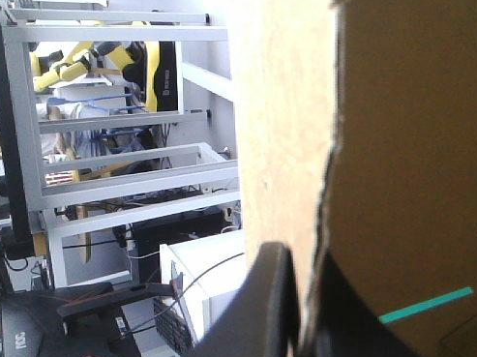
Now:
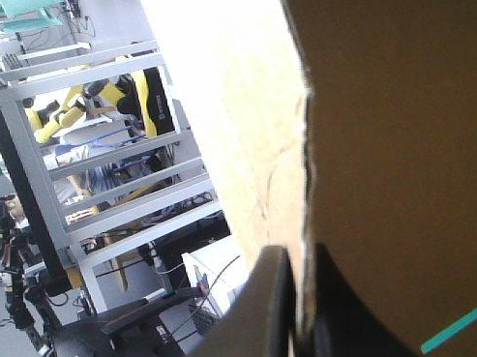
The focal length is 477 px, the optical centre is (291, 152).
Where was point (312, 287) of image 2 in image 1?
on the gripper
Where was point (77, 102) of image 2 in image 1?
[83, 57]
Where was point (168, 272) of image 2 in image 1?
[139, 258]
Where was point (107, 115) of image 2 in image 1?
[108, 77]
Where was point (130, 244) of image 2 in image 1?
[106, 222]
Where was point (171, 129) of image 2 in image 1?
[174, 108]
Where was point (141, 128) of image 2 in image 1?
[142, 99]
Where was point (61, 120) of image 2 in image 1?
[62, 72]
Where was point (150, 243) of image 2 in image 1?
[128, 225]
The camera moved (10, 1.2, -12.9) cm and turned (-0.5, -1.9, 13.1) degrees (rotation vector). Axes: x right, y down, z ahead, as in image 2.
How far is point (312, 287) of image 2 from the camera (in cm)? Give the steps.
Match in image 1: it moves with the camera, so can't triangulate
Depth: about 9.3 cm
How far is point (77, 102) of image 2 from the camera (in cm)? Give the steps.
Match in image 1: (83, 57)
Lens distortion: small
With the camera's turn undone = (83, 57) rotated by (0.5, 1.9, -13.1) degrees = (85, 101)
Parallax in x = 85 - 77 = 8 px, too small to triangulate
Depth: about 298.8 cm
